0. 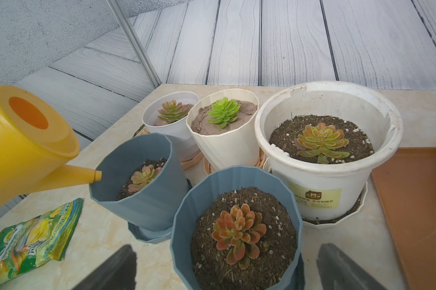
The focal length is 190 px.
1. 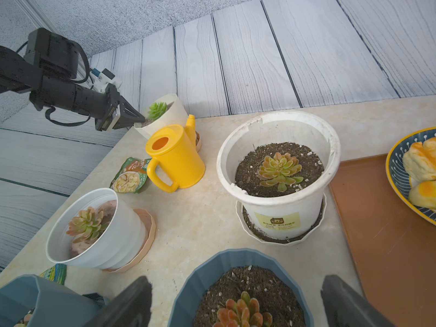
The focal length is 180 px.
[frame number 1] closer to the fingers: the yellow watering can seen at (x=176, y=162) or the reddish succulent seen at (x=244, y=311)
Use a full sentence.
The jaws are nearer to one of the yellow watering can seen at (x=176, y=162) and the reddish succulent seen at (x=244, y=311), namely the reddish succulent.
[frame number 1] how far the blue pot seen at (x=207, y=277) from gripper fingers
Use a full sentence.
From the end effector fingertips to the blue pot seen at (x=207, y=277) it is 136 millimeters.
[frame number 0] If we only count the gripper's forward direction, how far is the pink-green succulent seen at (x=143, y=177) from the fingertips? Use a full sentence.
The gripper's remaining advance to be level with the pink-green succulent seen at (x=143, y=177) is 196 millimeters.
